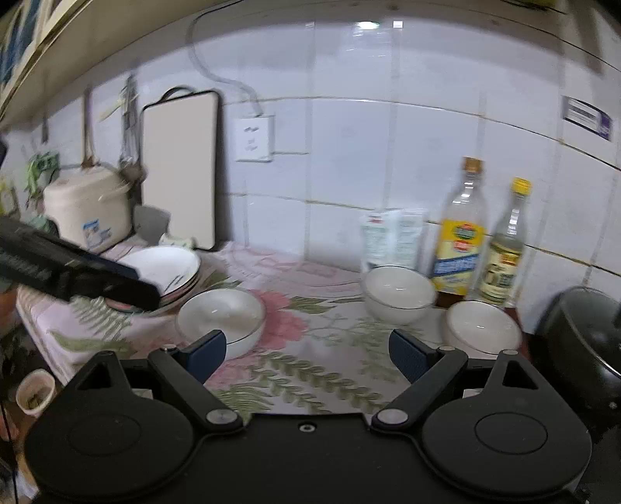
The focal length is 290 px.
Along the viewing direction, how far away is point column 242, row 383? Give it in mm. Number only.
345

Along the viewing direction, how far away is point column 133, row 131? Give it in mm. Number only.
646

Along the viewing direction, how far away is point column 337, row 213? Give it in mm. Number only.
562

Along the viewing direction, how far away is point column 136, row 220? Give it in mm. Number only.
720

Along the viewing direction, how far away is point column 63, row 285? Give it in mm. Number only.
106

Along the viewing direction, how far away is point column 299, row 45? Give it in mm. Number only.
423

